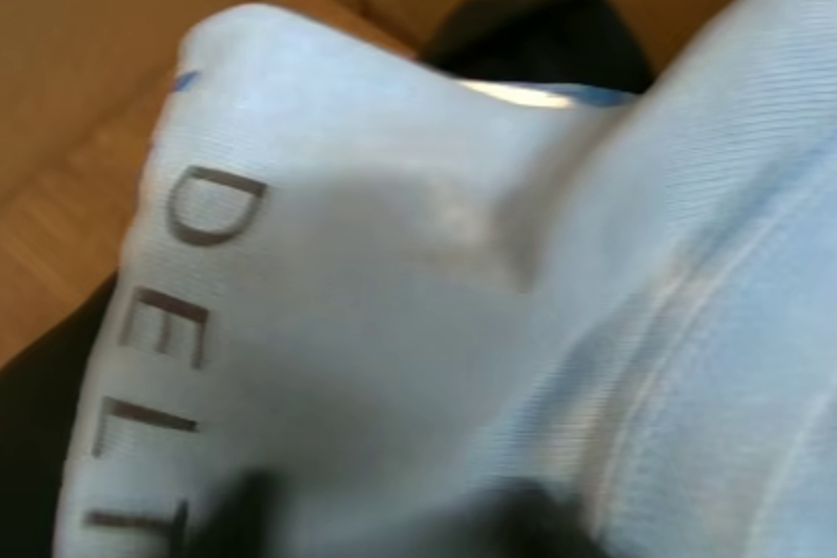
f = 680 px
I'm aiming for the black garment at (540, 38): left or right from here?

Right

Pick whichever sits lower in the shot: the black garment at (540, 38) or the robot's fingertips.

The robot's fingertips

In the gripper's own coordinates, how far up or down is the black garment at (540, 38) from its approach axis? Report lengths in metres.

Up 0.051 metres

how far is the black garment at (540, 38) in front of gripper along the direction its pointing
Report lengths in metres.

0.097 metres

